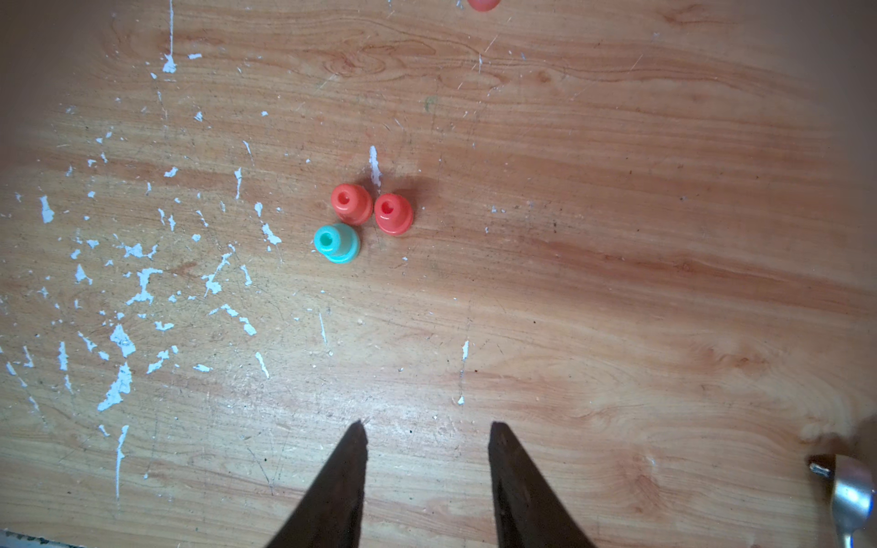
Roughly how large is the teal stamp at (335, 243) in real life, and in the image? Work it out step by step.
Physical span ≈ 2.6 cm
Edges: (325, 256), (350, 226)
Span in pixels = √((350 − 325)² + (256 − 226)²) = 39 px
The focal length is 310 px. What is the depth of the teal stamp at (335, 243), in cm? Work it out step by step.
Depth = focal length × physical span / span in pixels = 310 × 2.6 / 39 = 20.7 cm
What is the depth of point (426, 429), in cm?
22.0
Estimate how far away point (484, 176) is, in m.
0.222
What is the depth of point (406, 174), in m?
0.224
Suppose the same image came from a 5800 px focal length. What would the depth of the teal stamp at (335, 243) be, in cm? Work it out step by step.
Depth = focal length × physical span / span in pixels = 5800 × 2.6 / 39 = 386.7 cm
